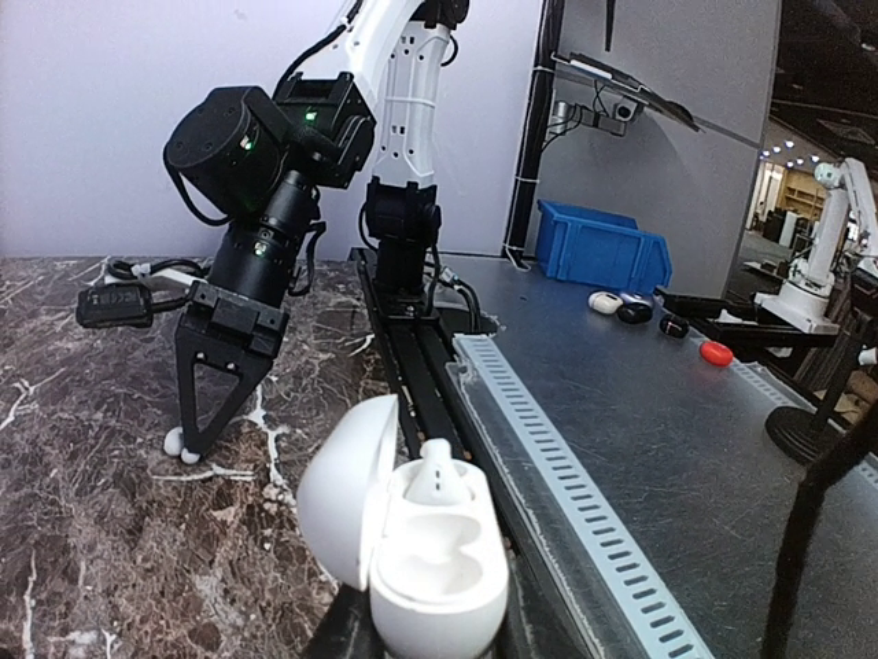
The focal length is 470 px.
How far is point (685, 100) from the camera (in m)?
0.977
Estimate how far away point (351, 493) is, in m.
0.072
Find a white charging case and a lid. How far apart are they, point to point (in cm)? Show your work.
White charging case: pixel (431, 563), depth ≈ 7.1 cm
Lid: pixel (343, 497), depth ≈ 7.1 cm
Difference in the image plane ≈ 1.8 cm
Depth difference = 7.1 - 7.1 = 0.0 cm
Straight-line distance = √(difference in the image plane² + depth difference²) = √(1.8² + 0.0²) = 1.8 cm
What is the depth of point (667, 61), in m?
0.913
